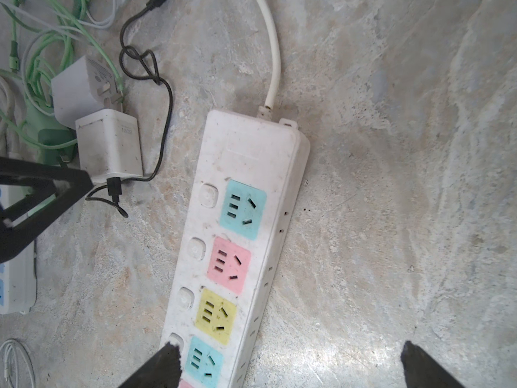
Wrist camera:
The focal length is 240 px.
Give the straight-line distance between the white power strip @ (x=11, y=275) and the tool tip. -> 43.3cm.
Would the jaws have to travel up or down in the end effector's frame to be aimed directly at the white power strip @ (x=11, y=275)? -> Down.
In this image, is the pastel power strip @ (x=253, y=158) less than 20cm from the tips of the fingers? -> Yes.
